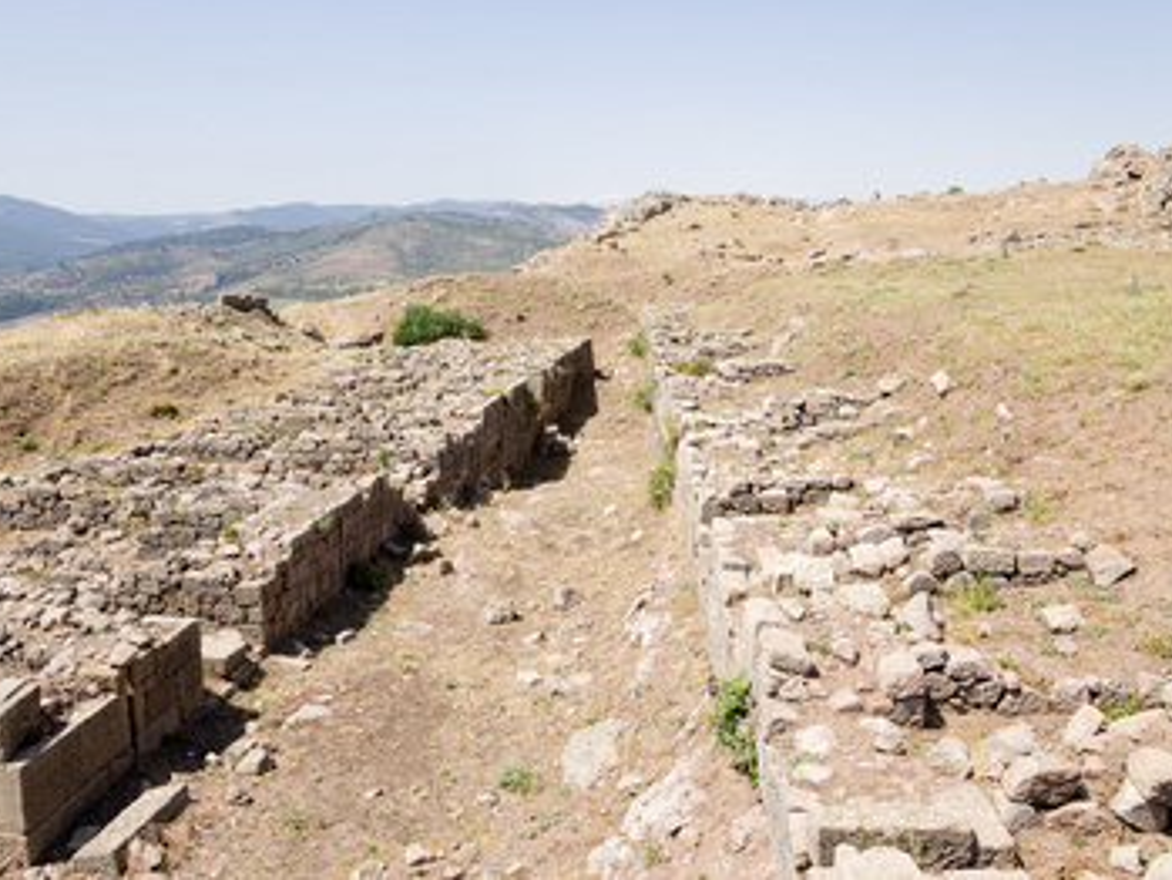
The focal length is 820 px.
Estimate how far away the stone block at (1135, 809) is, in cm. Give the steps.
Opposite edges: (1115, 794), (1164, 830)
Actual span ≈ 33.9 cm
Span in the image = √((1164 - 1115)² + (830 - 794)²) = 61 px
Depth = focal length × actual span / span in the image = 820 × 33.9 / 61 = 455.7 cm
